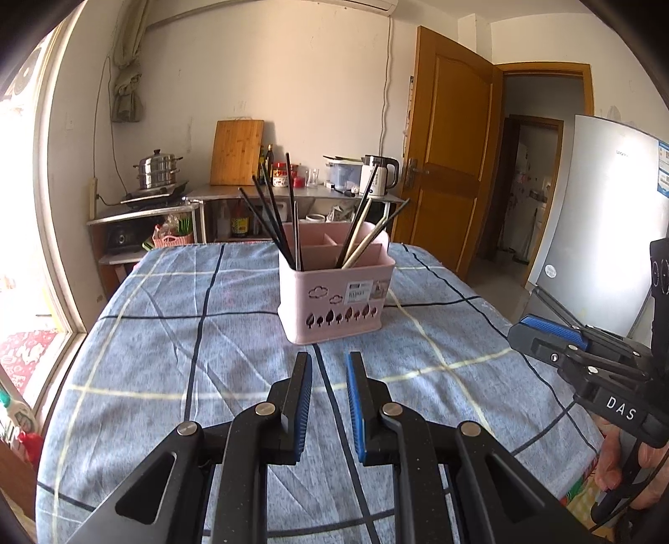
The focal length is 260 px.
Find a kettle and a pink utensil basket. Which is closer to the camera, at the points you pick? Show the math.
Kettle: pixel (381, 184), depth: about 129.4 cm
Pink utensil basket: pixel (326, 303), depth: about 33.3 cm
Compare the depths: 33.3 < 129.4
Closer to the camera: pink utensil basket
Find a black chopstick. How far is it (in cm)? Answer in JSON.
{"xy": [342, 255], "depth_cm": 32.3}
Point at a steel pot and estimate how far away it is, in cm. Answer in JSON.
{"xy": [159, 168], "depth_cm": 105.0}
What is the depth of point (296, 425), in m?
0.08
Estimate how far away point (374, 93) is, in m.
1.37
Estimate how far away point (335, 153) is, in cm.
156.0
